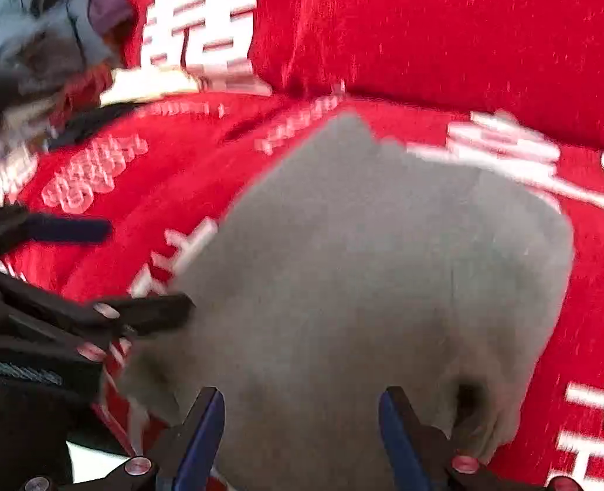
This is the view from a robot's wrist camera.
In this image, the depth of the spot at pixel (455,264) is roughly 7 in.
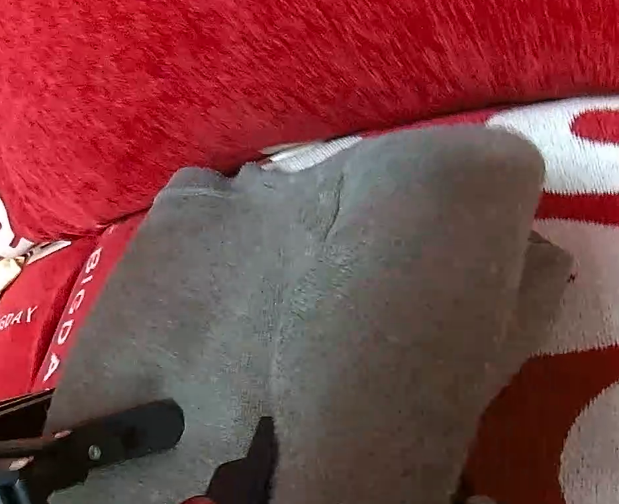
In this image, the depth of the spot at pixel (243,494) is roughly 3 in.
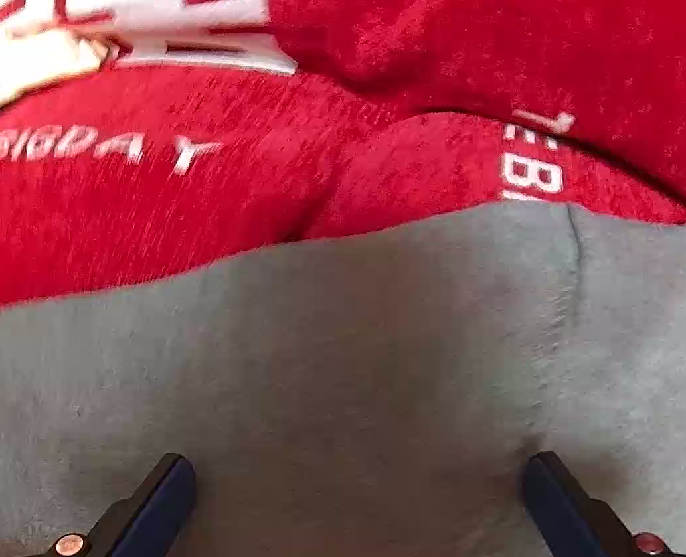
In this image, the depth of the spot at pixel (338,197) is roughly 8 in.
